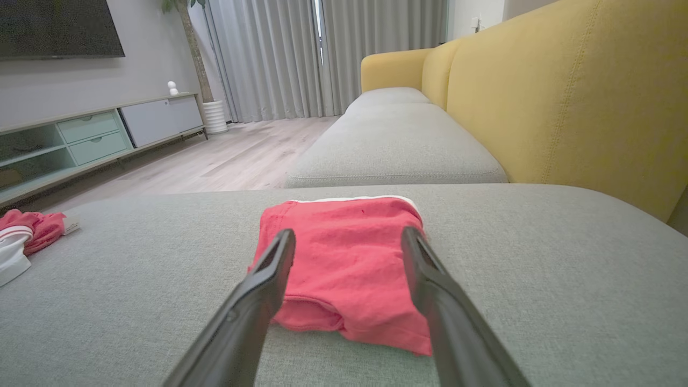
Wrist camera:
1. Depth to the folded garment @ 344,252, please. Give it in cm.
approximately 22.5 cm
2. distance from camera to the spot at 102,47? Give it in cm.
approximately 201.5 cm
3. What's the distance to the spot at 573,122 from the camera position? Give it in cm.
approximately 47.3 cm
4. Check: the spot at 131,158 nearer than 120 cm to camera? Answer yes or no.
no
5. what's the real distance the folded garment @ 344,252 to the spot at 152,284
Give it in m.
approximately 0.210 m
